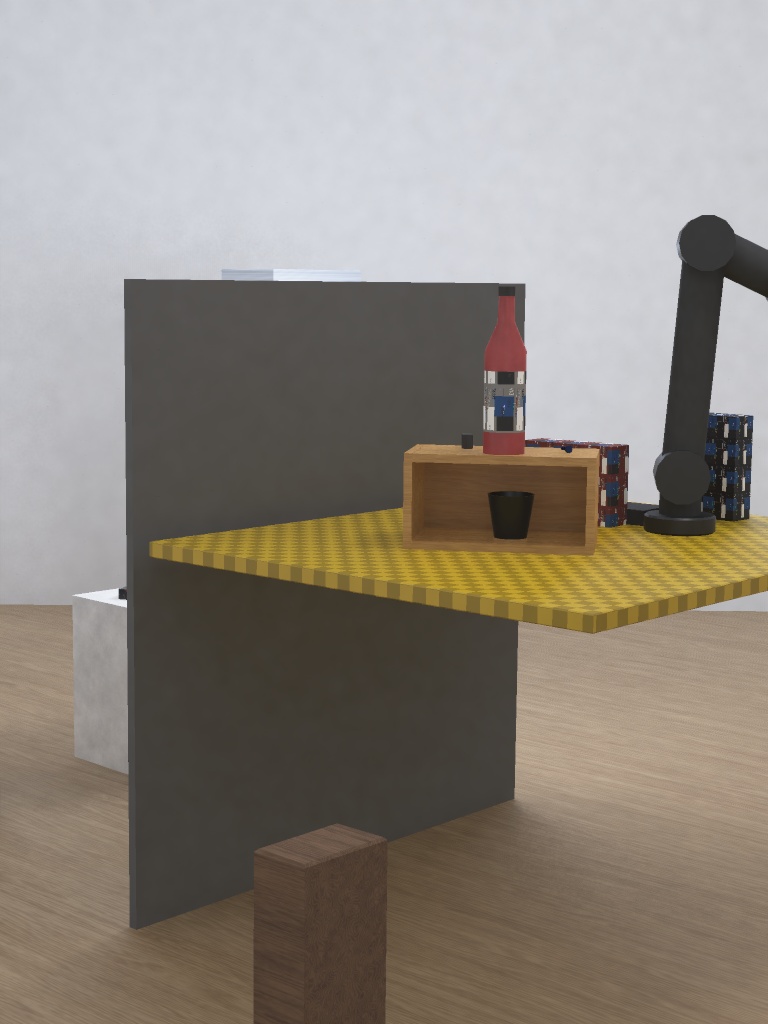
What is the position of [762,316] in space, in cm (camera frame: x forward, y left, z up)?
(651.1, -142.5, 73.6)

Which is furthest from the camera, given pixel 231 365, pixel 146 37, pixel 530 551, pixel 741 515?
pixel 146 37

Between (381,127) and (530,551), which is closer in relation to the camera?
(530,551)

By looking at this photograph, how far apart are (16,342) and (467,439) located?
11.985 ft

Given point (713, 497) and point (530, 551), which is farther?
point (713, 497)

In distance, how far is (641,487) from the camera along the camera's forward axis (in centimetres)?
659.2

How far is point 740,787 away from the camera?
431.4 cm

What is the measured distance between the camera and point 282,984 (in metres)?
2.143

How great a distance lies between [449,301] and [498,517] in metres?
0.822

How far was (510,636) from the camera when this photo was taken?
4125 millimetres

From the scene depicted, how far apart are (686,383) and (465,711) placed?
1.064m

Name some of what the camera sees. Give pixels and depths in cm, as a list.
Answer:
- cup (510, 513): 316.1 cm

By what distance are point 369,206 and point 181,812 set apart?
353.0 cm

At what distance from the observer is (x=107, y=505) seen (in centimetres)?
658.3

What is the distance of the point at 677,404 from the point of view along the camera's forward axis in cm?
335.2

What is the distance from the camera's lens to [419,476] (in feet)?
10.597

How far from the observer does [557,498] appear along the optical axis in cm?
327.4

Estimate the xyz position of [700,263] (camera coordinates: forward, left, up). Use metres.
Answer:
(3.288, -0.602, 0.472)
